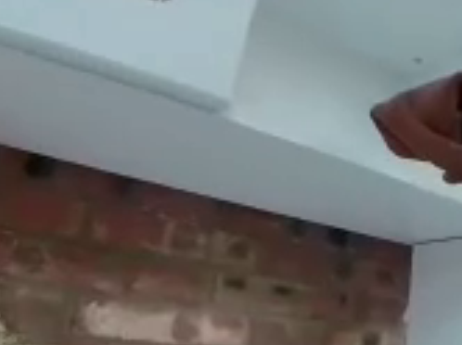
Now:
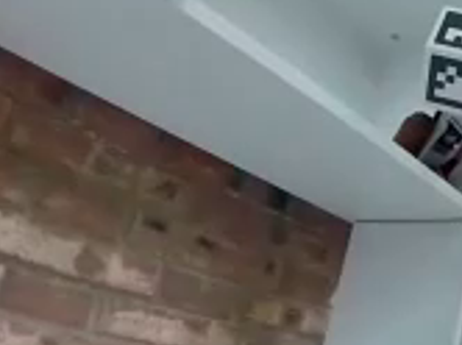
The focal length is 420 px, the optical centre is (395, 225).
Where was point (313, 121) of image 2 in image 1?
[361, 178]
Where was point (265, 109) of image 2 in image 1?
[316, 176]
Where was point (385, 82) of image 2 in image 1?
hidden
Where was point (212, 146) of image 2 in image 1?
[272, 206]
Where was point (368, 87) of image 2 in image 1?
hidden
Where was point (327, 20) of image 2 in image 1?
[349, 60]
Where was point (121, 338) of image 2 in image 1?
out of view
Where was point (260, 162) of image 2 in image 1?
[317, 212]
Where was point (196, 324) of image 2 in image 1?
out of view
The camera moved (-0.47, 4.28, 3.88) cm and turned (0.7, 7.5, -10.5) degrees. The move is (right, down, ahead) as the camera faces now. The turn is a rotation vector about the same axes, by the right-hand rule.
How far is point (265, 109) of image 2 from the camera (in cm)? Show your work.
Match in image 1: (316, 176)
Lens distortion: too large to triangulate
Depth by eye ≈ 37.2 cm
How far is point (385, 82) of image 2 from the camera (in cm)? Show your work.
Match in image 1: hidden, so can't triangulate
Depth by eye ≈ 72.7 cm
